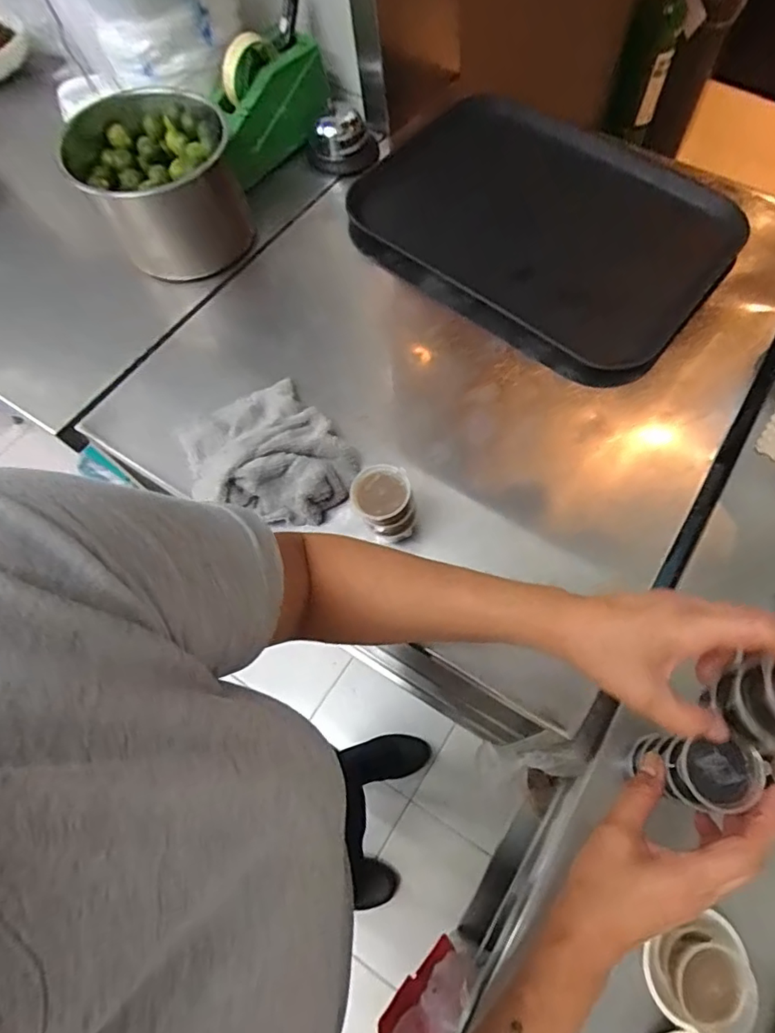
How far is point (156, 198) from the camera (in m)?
0.555
